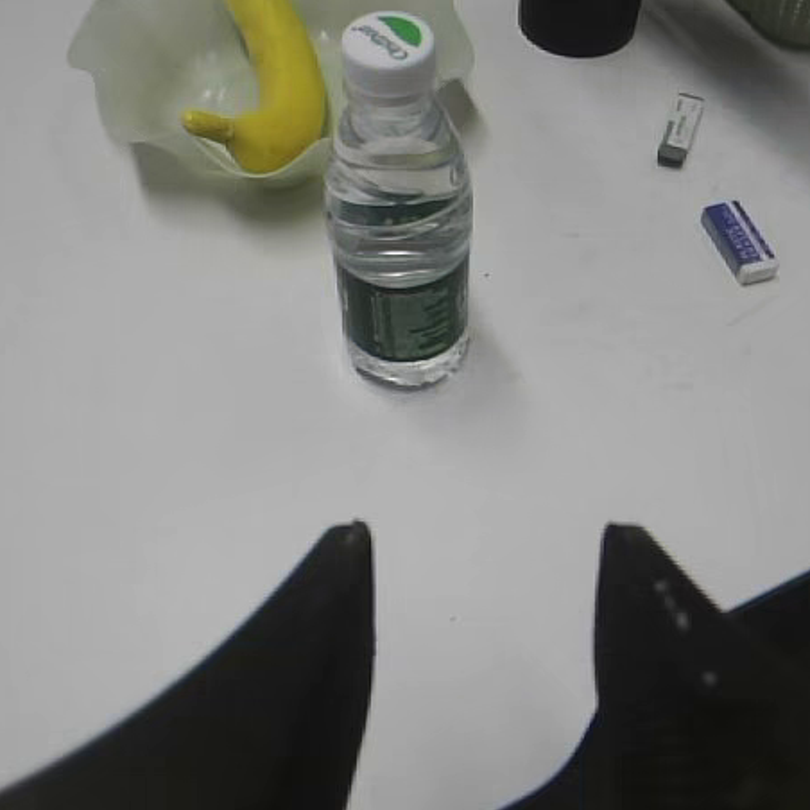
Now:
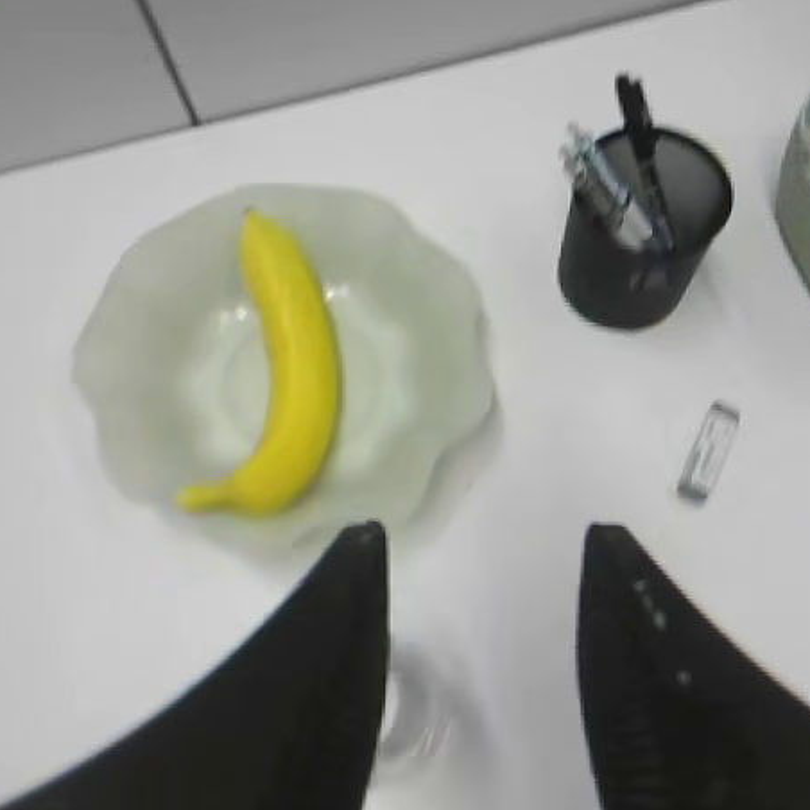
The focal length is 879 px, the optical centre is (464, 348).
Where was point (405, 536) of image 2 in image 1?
hidden
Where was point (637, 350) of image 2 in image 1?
[598, 69]
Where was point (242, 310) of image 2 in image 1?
[224, 58]
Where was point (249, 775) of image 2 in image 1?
on the gripper
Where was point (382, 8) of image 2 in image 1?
out of view
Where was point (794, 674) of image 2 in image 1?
[794, 275]
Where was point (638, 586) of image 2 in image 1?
on the gripper
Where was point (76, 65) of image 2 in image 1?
out of view
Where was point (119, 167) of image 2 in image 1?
out of view
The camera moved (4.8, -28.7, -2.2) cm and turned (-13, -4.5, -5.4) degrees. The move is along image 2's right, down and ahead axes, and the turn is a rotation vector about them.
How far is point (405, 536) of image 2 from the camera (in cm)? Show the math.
Same point in image 1: hidden, so can't triangulate
Depth by eye: about 47.6 cm
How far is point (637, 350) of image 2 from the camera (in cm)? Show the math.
Same point in image 1: (598, 69)
Lens distortion: small
Corrected for the turn = (598, 69) rotated by (13, 4.5, 5.4) degrees = (727, -159)
Disparity in y = -159 - 350 = -509 px
Pixels from centre = -159 - 348 = -507 px
Depth = (focal length * move down - pixels from centre * move ahead) / disparity = (879 * (-28.7) - (-507) * (-2.2)) / (-509) = (-25227.3 - 1115.4) / (-509) = -26342.7 / (-509) = 51.8 cm
